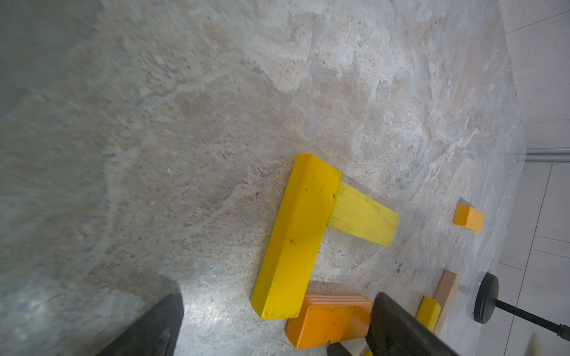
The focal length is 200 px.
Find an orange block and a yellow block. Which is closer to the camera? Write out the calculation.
Orange block: at (470, 219), depth ≈ 28.8 cm
Yellow block: at (299, 226), depth ≈ 11.0 cm
Compare the depths: 11.0 < 28.8
Closer to the camera: yellow block
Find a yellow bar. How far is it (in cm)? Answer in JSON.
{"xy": [430, 309], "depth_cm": 25.4}
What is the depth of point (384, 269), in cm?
19.7
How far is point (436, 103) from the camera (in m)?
0.214
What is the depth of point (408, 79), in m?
0.177
